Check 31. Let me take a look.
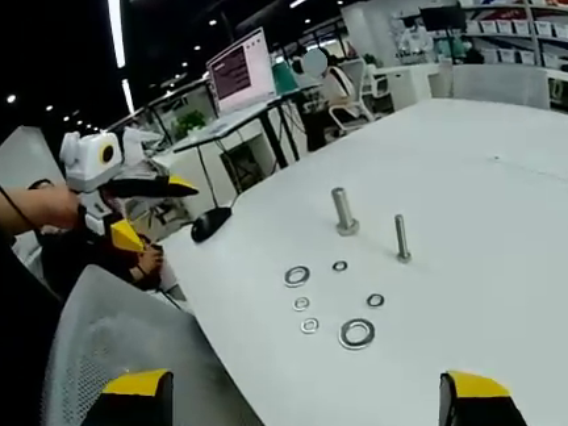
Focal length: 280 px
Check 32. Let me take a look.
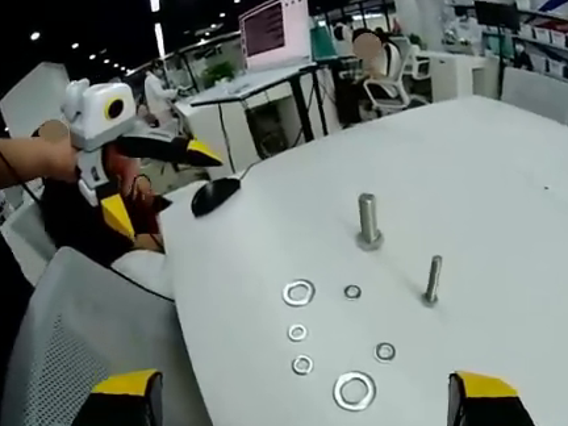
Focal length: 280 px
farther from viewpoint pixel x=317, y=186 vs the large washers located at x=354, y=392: pixel x=317, y=186
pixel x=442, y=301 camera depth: 23.3 cm
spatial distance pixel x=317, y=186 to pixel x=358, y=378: 32.8 cm
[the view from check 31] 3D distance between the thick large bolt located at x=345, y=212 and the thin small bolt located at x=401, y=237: 10.3 cm
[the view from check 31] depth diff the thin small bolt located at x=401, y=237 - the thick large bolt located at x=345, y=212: -8.7 cm
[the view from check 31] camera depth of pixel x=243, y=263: 41.6 cm
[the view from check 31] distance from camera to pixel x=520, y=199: 31.7 cm
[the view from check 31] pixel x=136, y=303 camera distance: 30.1 cm
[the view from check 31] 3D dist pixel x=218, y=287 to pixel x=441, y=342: 30.1 cm
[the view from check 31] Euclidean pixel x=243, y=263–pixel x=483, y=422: 37.7 cm
